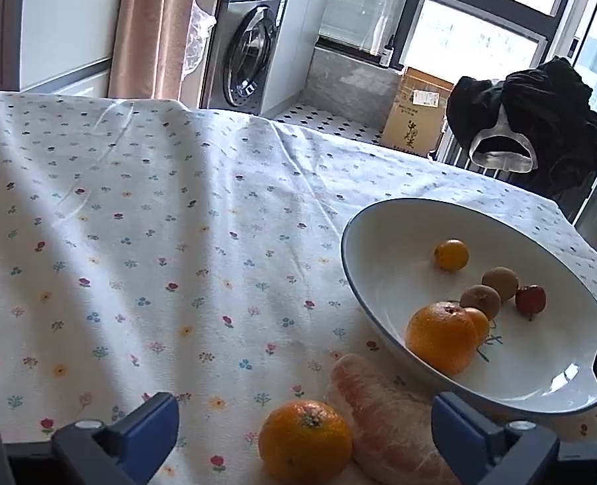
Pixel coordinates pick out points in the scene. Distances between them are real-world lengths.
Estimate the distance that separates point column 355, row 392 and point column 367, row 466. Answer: about 37 mm
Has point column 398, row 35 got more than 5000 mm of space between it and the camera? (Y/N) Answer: N
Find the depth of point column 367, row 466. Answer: about 206 mm
